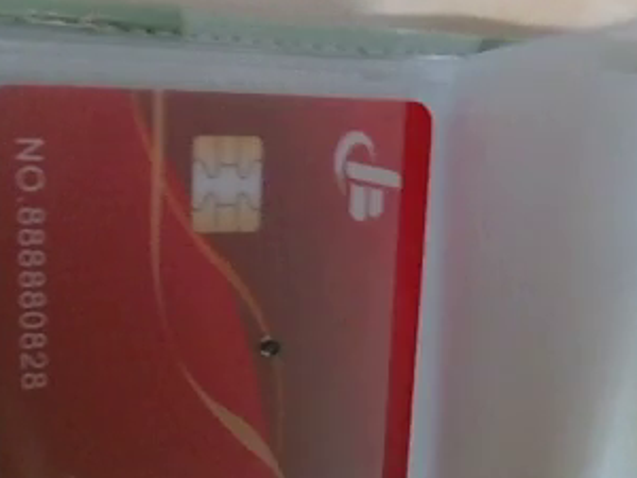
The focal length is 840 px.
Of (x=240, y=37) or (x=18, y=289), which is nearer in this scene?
(x=18, y=289)

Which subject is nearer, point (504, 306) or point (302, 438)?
point (302, 438)

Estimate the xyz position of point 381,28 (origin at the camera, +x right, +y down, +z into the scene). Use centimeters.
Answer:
(0.8, -2.8, 11.7)

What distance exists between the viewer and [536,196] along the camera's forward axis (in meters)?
0.124

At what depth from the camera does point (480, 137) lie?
0.384 ft

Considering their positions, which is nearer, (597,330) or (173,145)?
(173,145)

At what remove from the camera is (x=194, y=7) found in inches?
4.07

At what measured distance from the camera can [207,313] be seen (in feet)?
0.306

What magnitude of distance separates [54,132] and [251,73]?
24mm

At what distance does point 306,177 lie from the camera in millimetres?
97

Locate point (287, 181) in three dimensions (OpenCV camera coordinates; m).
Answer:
(-0.004, -0.006, 0.096)

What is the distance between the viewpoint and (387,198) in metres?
0.103

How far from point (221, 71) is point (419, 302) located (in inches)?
1.54

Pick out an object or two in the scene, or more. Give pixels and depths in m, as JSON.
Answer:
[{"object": "red card", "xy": [209, 428], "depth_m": 0.095}]

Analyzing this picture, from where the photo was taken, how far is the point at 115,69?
0.294 feet

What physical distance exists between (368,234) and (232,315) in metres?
0.020

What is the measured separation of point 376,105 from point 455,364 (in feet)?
0.130

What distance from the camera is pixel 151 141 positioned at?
0.090m
